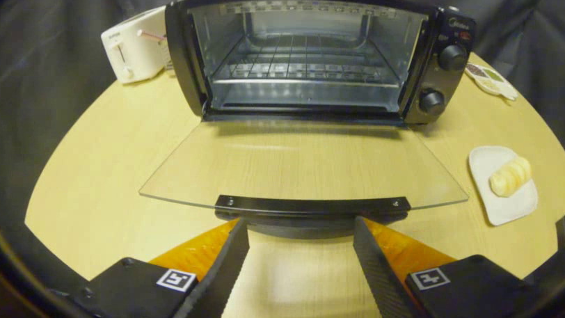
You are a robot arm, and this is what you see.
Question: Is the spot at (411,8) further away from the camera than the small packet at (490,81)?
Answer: No.

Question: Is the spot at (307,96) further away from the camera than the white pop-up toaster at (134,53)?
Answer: No.

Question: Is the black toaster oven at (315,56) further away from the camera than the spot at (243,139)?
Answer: Yes.

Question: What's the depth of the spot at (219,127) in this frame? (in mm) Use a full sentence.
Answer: From the lens, the spot at (219,127) is about 293mm away.

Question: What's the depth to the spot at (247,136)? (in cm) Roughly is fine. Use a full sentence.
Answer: The depth of the spot at (247,136) is 28cm.

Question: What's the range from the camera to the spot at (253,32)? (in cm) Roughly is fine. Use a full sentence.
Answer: From the lens, the spot at (253,32) is about 38cm away.

